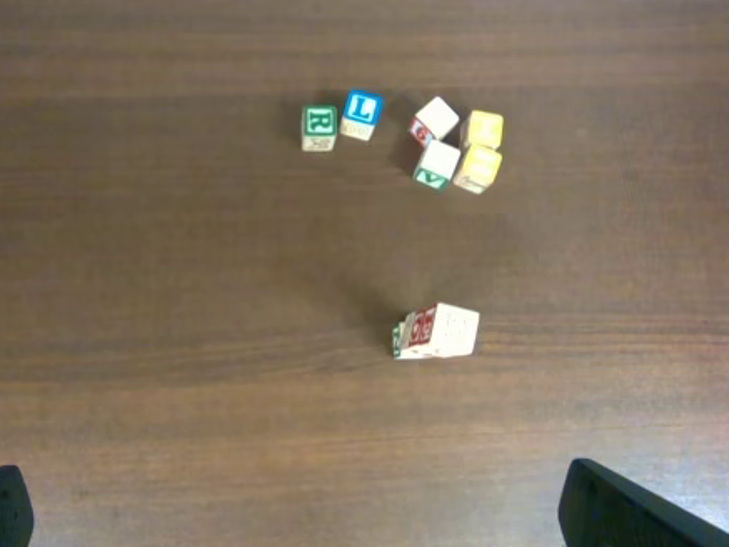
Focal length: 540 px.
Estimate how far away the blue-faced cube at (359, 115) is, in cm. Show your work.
Actual size ≈ 4.3 cm
Endpoints: (352, 137), (368, 92)
Apparent size = √((368 − 352)² + (137 − 92)²) = 48 px
Distance = focal length × actual size / apparent size = 540 × 4.3 / 48 = 48.4 cm
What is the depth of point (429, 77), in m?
0.54
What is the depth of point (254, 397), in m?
0.48
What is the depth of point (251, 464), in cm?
46.7
